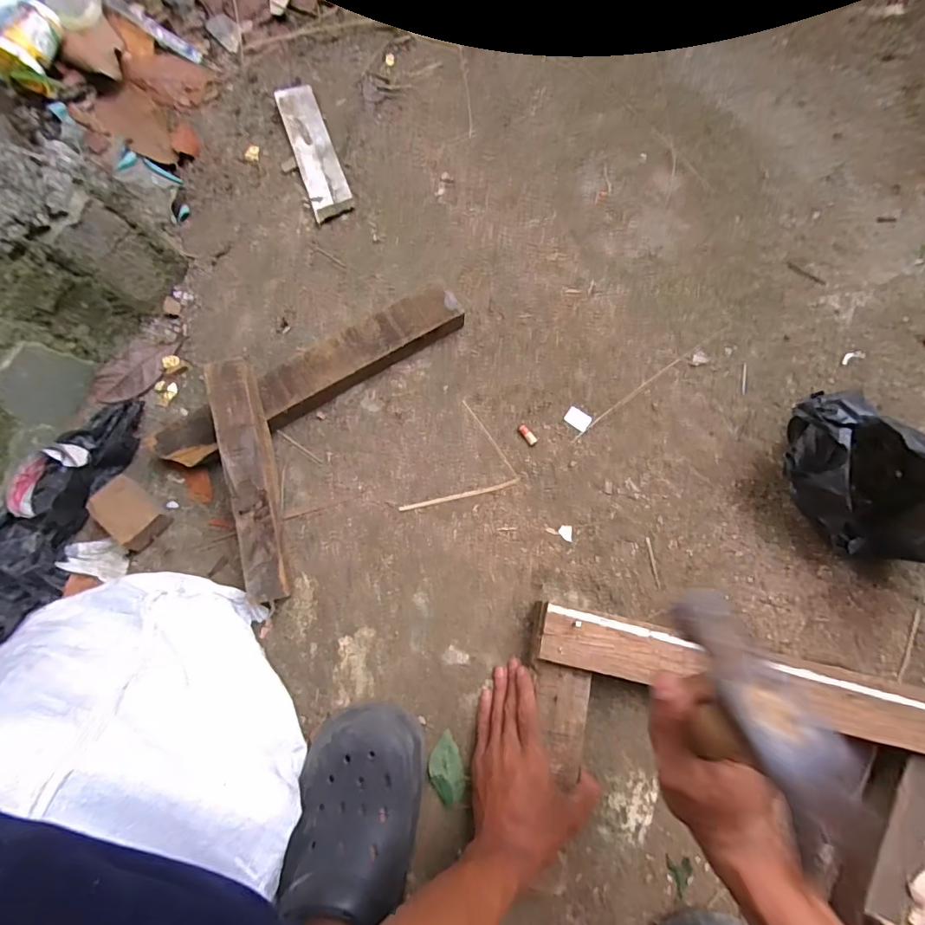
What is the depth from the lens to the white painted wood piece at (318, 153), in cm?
70.2
